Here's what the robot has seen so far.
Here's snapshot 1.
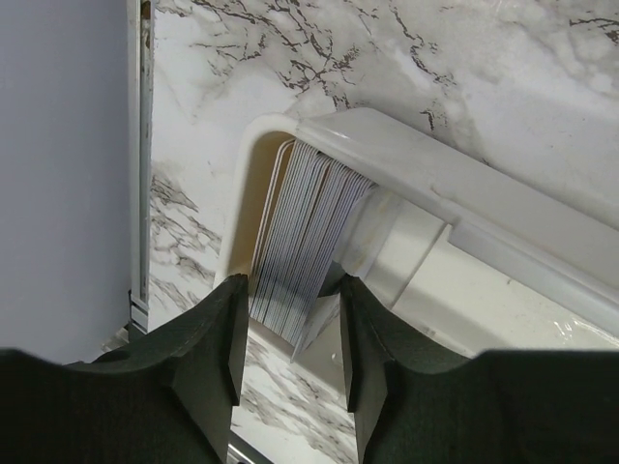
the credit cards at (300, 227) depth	4.9 inches.
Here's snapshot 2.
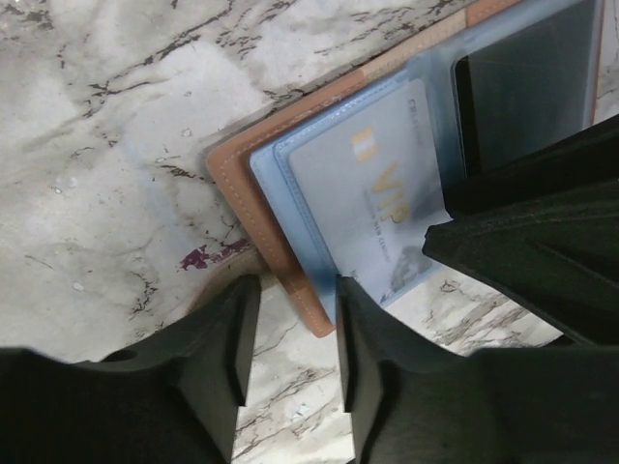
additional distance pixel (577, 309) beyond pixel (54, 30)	1.2 inches.
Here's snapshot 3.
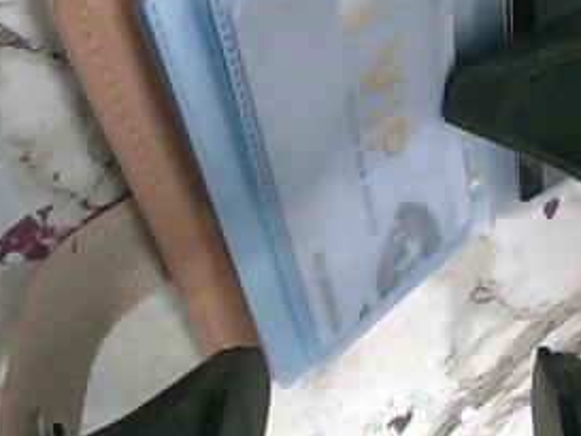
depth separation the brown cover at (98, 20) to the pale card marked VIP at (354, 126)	1.2 inches.
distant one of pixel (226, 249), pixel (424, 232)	Pixel (424, 232).
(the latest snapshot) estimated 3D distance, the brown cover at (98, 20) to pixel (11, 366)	2.4 inches.
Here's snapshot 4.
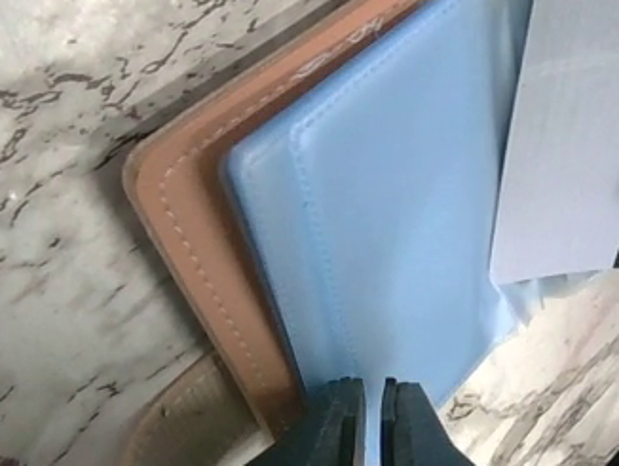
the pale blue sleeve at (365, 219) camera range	5.2 inches.
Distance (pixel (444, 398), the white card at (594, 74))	3.2 inches.
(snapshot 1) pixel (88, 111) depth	9.5 inches.
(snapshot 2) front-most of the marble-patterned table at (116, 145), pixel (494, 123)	The marble-patterned table at (116, 145).
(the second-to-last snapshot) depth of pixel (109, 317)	6.5 inches.
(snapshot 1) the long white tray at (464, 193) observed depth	4.2 inches.
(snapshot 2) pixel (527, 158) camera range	5.5 inches.
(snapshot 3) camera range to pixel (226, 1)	5.3 inches.
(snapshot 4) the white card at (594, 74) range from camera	6.0 inches.
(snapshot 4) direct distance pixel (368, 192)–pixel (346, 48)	1.0 inches.
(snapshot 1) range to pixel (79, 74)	8.8 inches.
